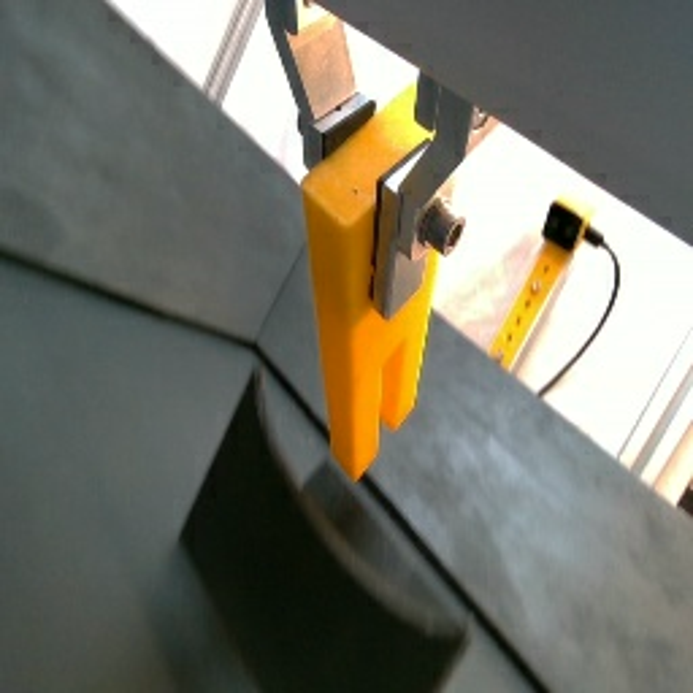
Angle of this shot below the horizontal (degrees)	8
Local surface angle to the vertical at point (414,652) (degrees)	1
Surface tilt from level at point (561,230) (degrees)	37
